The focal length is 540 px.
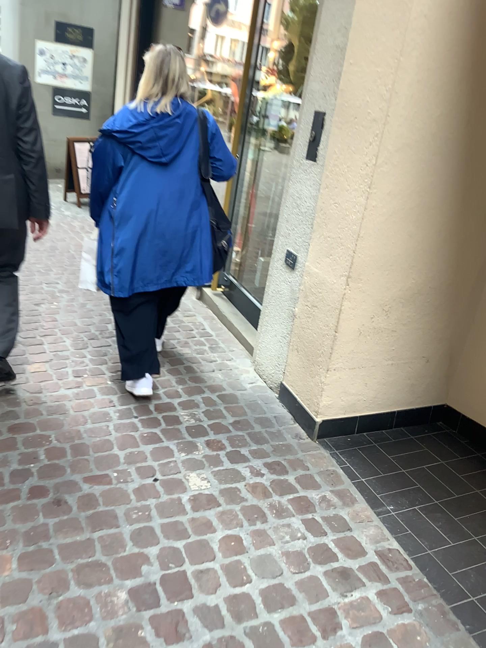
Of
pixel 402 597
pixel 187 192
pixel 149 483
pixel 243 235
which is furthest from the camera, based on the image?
pixel 243 235

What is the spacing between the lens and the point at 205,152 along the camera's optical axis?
2430mm

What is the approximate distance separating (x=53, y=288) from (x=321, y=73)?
8.06 ft

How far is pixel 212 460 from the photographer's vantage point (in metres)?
2.17

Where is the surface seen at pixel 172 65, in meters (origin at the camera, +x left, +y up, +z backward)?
(0.30, 1.08, -2.31)

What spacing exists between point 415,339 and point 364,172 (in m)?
0.79

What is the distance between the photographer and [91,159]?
245 cm

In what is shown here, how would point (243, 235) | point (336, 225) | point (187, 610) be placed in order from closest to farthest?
point (187, 610) < point (336, 225) < point (243, 235)

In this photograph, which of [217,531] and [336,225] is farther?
[336,225]

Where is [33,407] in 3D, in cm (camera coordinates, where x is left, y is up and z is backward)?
(93, -40, -241)

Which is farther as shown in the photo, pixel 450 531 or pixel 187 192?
pixel 187 192

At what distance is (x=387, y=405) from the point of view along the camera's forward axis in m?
2.51

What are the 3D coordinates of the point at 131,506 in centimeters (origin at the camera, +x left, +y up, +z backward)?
(38, -65, -186)

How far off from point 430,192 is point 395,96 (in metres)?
0.40

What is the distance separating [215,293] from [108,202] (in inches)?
65.9

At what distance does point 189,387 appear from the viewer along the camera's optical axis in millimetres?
2740

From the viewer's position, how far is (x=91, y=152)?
8.05ft

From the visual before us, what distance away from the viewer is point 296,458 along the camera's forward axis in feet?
7.37

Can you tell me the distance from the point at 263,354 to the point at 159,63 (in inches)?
57.3

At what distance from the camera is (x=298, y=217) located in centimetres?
254

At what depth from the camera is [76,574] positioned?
5.12 feet

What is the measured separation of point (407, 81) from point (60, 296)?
2697mm
